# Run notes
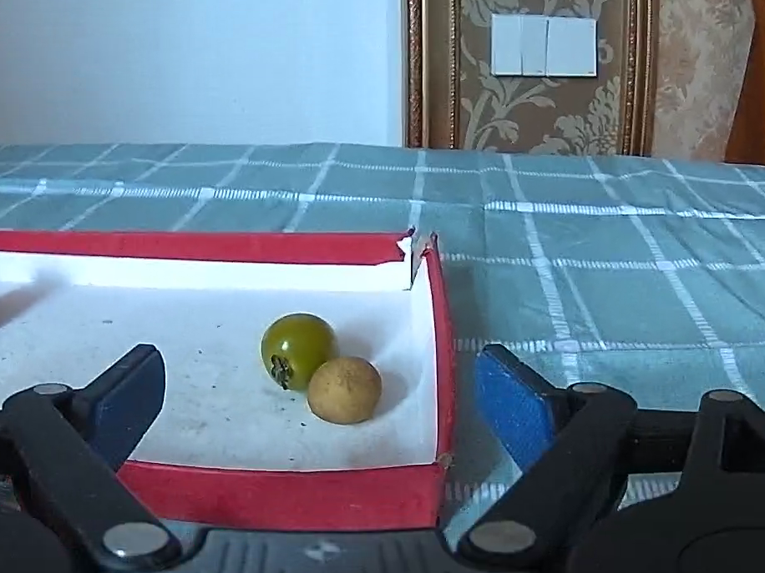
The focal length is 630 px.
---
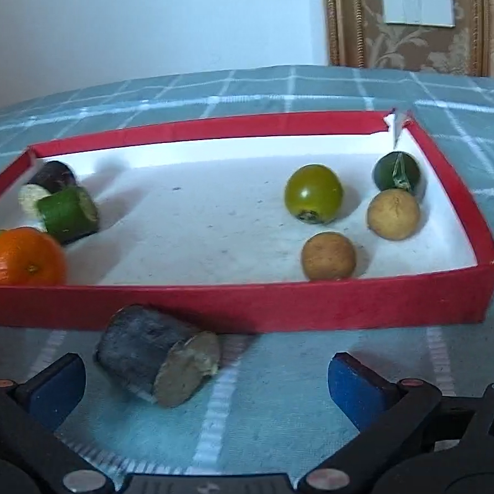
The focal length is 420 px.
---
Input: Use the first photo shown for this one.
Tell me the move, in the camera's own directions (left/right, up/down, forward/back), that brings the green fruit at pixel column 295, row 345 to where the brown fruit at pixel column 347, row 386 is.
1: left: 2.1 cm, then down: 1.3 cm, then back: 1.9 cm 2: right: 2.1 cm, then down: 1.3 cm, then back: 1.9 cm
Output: 2
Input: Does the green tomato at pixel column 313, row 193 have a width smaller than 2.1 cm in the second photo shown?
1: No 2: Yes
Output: 1
